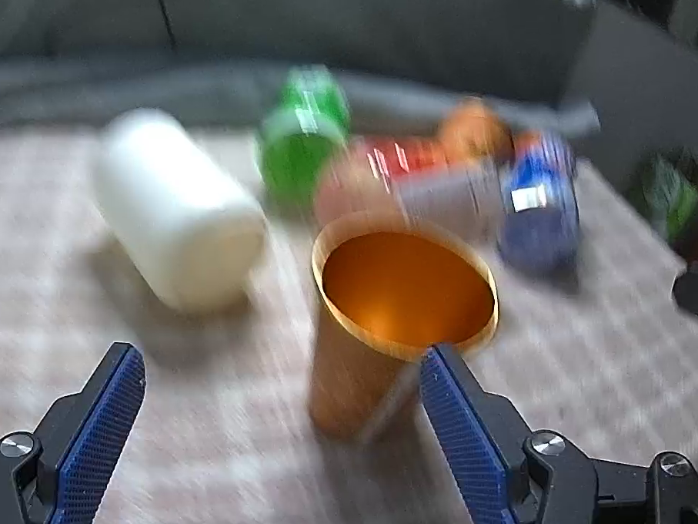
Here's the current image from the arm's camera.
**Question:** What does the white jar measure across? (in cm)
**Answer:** The real-world width of the white jar is close to 6.6 cm.

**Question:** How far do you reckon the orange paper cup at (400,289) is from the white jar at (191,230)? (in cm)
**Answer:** The actual distance between the orange paper cup at (400,289) and the white jar at (191,230) is close to 9.9 cm.

